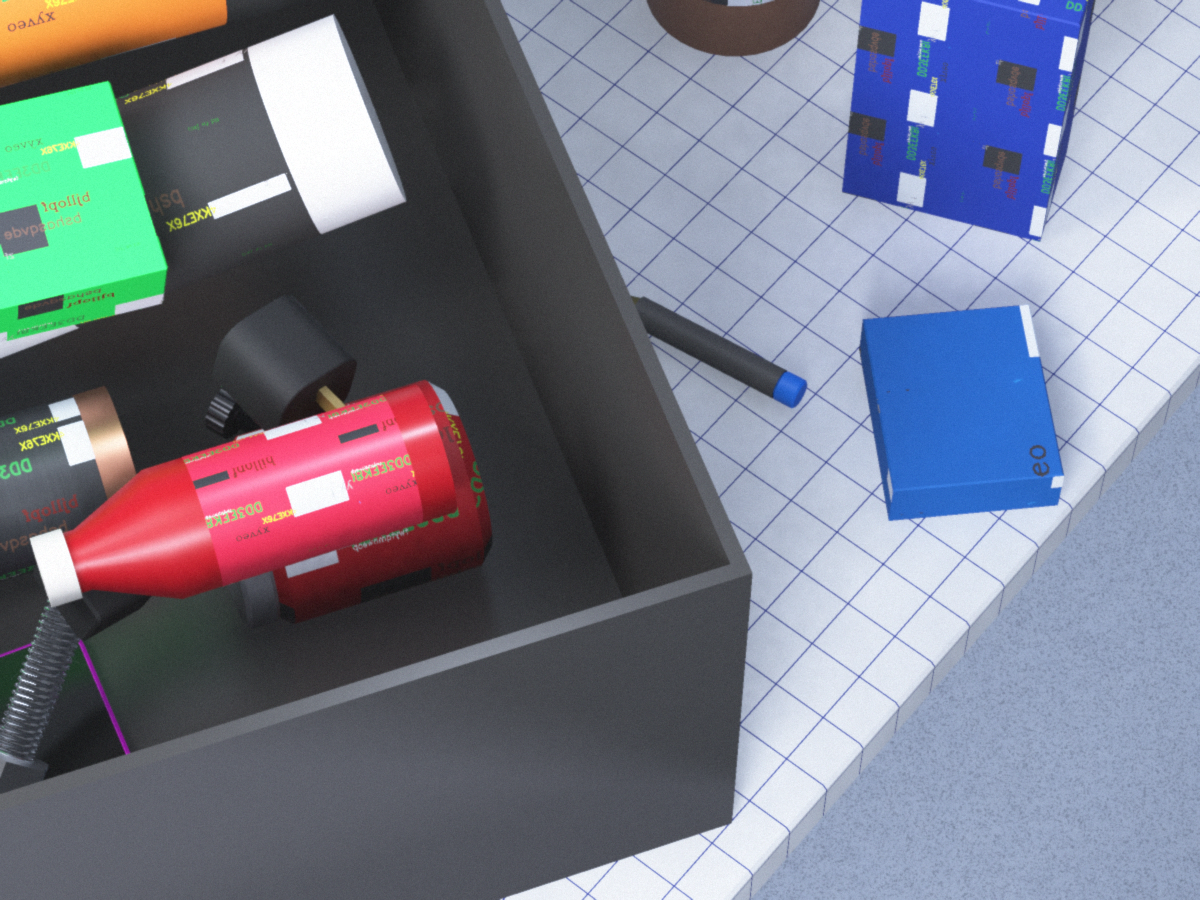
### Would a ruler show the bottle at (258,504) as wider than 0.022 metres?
yes

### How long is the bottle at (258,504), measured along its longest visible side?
approximately 0.17 metres

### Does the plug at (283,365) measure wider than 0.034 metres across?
yes

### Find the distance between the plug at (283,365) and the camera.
approximately 1.63 metres

